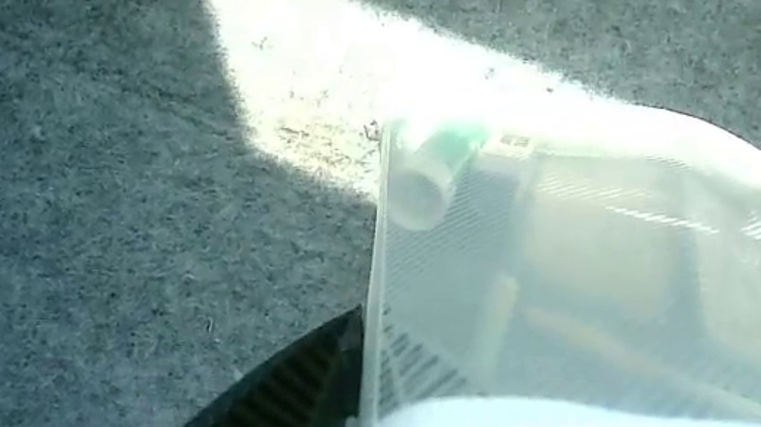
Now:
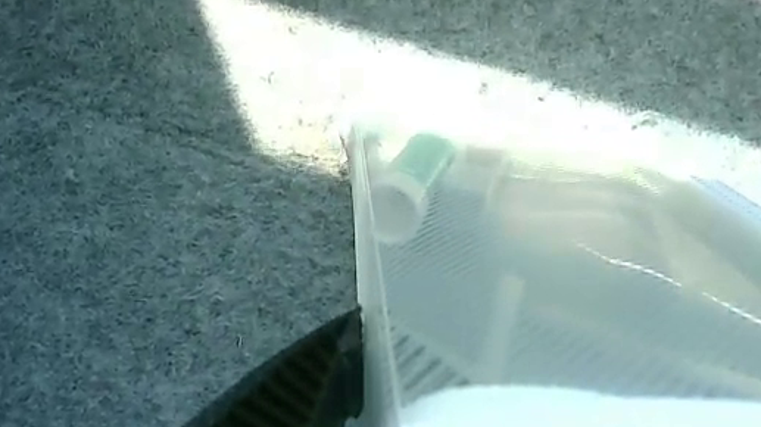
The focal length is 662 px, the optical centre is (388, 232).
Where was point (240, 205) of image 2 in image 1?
[221, 178]
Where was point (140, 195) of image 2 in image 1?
[112, 159]
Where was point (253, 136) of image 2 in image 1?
[240, 105]
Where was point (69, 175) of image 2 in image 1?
[35, 132]
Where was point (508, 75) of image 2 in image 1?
[517, 62]
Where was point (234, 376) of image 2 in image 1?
[204, 362]
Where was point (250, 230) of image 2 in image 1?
[230, 206]
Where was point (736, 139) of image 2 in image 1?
[750, 148]
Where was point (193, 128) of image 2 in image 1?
[175, 92]
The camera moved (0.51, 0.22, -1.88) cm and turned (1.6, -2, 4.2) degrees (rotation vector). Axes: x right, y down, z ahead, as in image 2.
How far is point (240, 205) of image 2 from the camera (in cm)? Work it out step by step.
In image 1: (221, 178)
Lens distortion: small
With the camera's turn undone = (221, 178) rotated by (-1.6, 2, -4.2) degrees = (243, 208)
Disparity in x = 243 - 240 = 3 px, too small to triangulate
Depth ~ 28.5 cm
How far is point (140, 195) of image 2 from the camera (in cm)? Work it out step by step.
In image 1: (112, 159)
Lens distortion: small
With the camera's turn undone = (112, 159) rotated by (-1.6, 2, -4.2) degrees = (135, 198)
Disparity in x = 135 - 140 = -5 px, too small to triangulate
Depth ~ 28.6 cm
